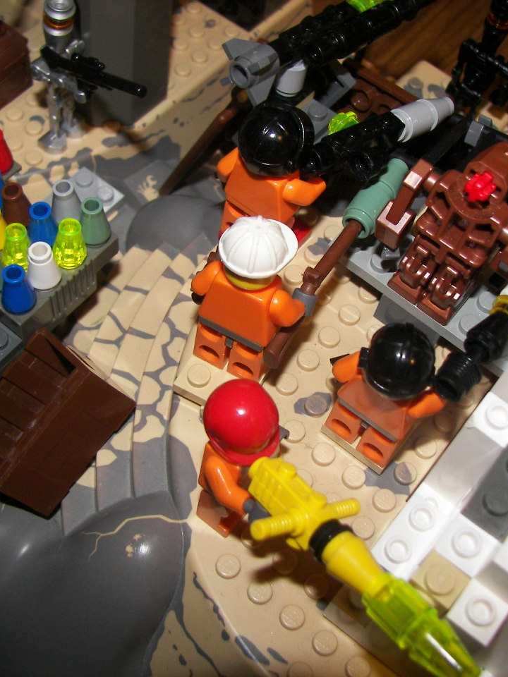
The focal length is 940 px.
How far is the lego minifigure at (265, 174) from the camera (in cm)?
20.3
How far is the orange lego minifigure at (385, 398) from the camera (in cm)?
18.1
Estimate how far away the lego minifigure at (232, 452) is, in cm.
17.3
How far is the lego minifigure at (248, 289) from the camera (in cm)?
18.8
